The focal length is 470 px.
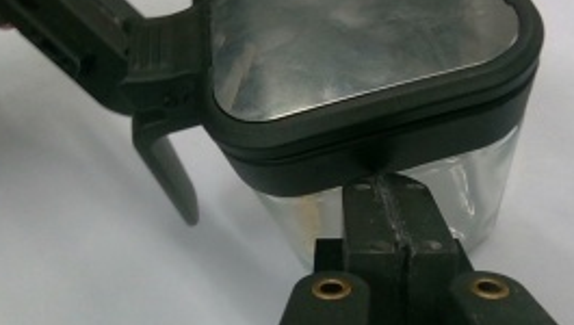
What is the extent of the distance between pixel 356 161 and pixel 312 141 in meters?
0.01

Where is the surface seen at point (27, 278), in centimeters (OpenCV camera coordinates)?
(-10.5, 4.7, 20.1)

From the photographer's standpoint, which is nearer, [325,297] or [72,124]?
[325,297]

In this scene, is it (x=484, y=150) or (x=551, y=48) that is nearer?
(x=484, y=150)

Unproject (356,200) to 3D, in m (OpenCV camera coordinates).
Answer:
(0.013, 0.007, 0.088)

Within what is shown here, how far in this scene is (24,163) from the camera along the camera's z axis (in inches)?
9.43

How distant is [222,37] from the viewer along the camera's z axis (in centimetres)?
10.1

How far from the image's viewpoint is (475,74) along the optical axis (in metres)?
0.09

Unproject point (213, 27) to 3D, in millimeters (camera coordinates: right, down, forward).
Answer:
(-15, -28, 103)

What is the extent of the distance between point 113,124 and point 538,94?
0.631 feet

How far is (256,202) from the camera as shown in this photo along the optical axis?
0.621 feet

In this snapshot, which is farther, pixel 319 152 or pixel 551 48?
pixel 551 48

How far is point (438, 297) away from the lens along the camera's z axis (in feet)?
0.24

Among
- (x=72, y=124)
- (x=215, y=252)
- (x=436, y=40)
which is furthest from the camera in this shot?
(x=72, y=124)

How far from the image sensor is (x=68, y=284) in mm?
193

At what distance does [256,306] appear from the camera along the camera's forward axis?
0.17 metres

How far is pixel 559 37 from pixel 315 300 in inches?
7.31

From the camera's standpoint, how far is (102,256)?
0.643 ft

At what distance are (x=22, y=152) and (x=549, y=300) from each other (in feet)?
0.79

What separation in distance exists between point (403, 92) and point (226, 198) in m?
0.12

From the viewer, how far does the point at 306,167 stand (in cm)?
9.0

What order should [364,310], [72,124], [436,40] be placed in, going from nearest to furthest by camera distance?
[364,310] < [436,40] < [72,124]
